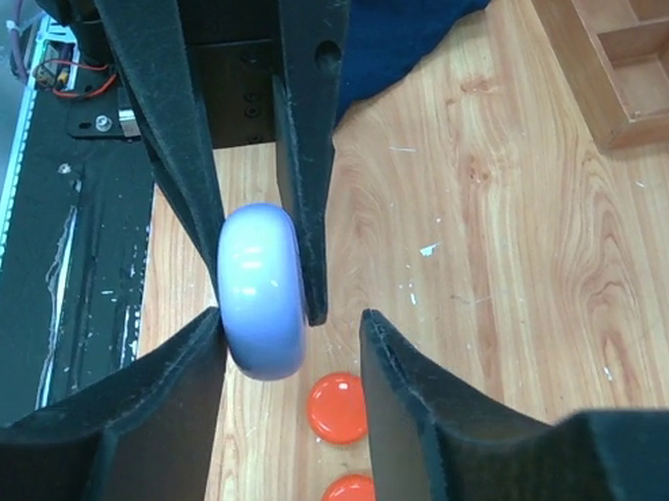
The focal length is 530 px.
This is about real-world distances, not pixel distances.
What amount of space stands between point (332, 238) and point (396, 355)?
1.052ft

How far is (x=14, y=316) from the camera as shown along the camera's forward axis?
39.7cm

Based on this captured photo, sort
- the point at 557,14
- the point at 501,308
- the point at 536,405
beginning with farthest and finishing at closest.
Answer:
the point at 557,14 → the point at 501,308 → the point at 536,405

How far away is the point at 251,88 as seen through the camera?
0.589 feet

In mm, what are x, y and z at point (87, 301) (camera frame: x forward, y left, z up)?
(404, 194, -40)

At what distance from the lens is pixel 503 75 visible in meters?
0.484

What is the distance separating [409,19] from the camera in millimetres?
483

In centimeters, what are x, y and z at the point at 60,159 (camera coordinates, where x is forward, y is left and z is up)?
(44.4, 23.7, 7.9)

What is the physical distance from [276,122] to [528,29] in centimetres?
41.2

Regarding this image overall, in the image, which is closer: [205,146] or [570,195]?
[205,146]

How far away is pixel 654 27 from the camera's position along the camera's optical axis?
1.480 feet

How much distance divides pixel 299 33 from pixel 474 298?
0.311 meters

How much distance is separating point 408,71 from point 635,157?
209 millimetres

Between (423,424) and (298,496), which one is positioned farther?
(298,496)

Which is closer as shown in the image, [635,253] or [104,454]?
[104,454]

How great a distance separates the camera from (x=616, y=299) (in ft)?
1.355

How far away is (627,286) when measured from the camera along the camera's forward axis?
0.417 meters

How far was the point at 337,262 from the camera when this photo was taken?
420 mm

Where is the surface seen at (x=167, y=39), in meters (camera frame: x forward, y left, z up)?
(0.134, 0.043, 0.054)

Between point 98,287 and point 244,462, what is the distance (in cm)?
17.7

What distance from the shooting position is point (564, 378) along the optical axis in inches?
15.42

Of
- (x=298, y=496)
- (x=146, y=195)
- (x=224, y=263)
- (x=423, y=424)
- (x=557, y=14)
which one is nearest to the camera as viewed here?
(x=423, y=424)
